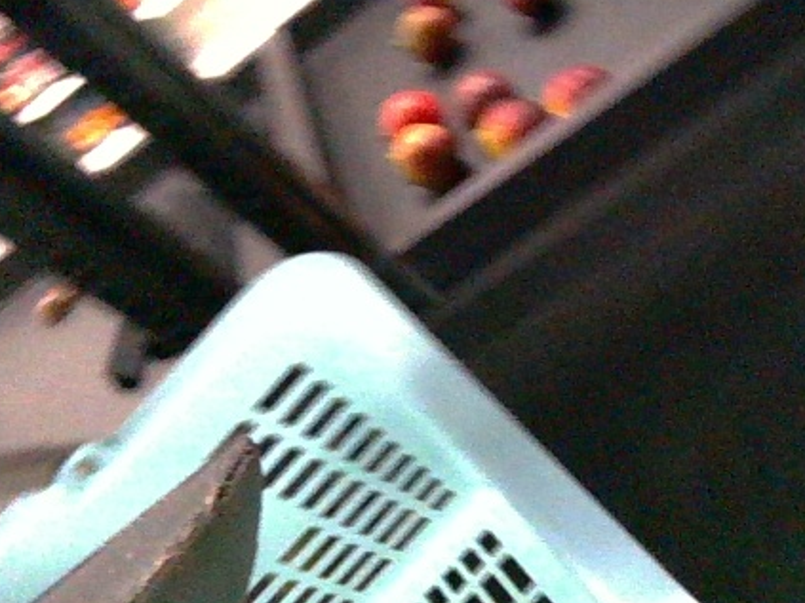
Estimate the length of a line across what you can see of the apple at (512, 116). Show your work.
True size ~ 7.3 cm
Opposite edges: (482, 144), (530, 100)
Size in the image = sqrt((530 - 482)**2 + (144 - 100)**2) = 65 px
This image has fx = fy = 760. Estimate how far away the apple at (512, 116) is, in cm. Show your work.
Distance = focal length * true size / size in the image = 760 * 7.3 / 65 = 85.4 cm
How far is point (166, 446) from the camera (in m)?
0.296
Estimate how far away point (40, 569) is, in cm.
29.0
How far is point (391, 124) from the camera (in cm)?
97.8
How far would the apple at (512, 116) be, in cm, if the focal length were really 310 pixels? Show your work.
Distance = focal length * true size / size in the image = 310 * 7.3 / 65 = 34.8 cm
